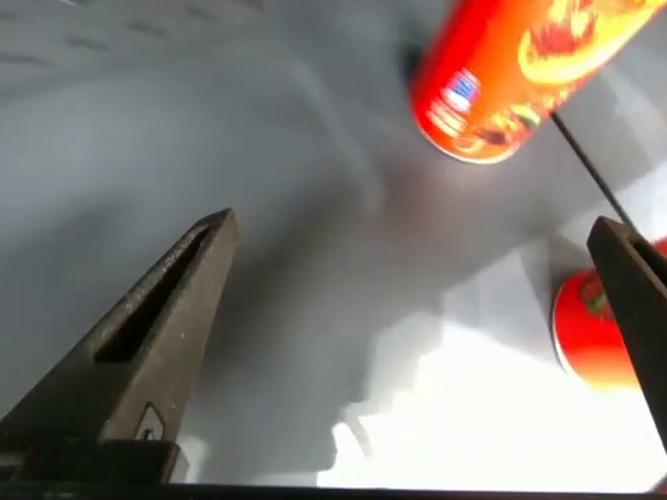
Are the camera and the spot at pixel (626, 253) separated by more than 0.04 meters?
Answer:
yes
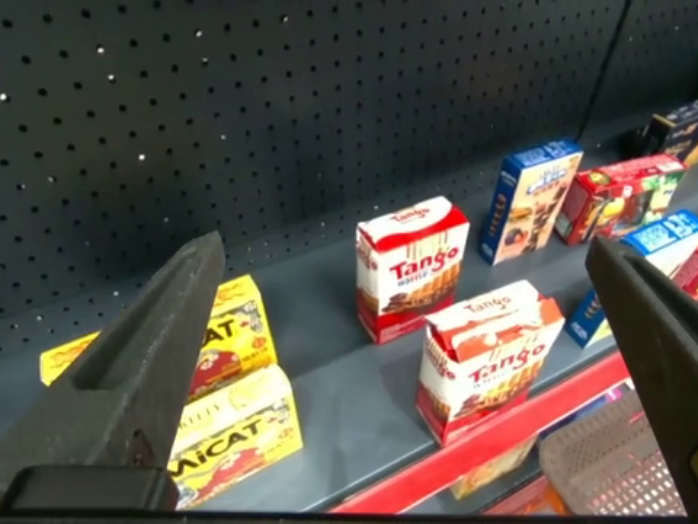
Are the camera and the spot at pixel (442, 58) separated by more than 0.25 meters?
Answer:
yes
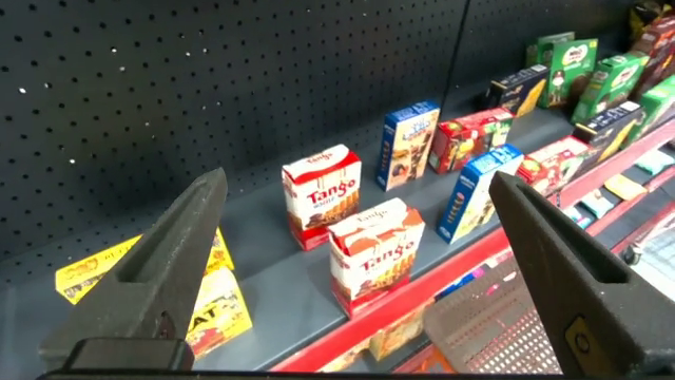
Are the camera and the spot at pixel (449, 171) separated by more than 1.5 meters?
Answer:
no
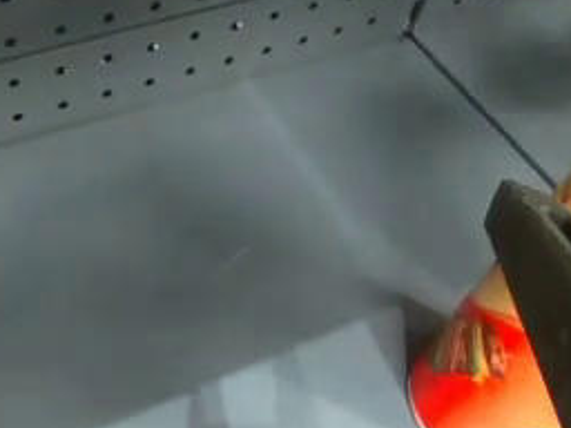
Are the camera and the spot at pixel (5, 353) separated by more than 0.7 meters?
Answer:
no
